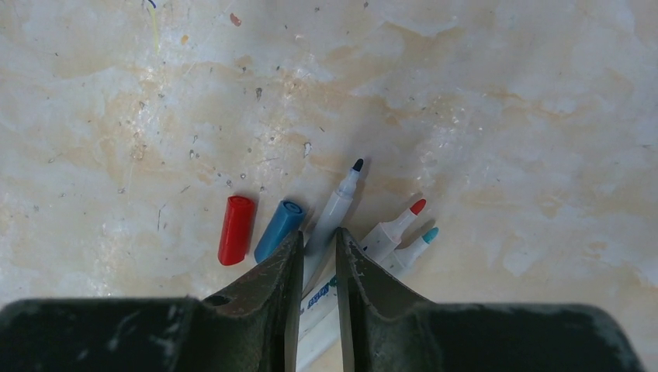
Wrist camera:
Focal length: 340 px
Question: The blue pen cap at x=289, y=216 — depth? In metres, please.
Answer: 0.143 metres

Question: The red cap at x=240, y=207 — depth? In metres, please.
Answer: 0.146 metres

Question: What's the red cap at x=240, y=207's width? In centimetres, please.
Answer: 1.3 centimetres

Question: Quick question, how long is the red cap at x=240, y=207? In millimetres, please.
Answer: 32 millimetres

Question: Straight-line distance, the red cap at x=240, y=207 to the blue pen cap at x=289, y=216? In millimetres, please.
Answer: 22 millimetres

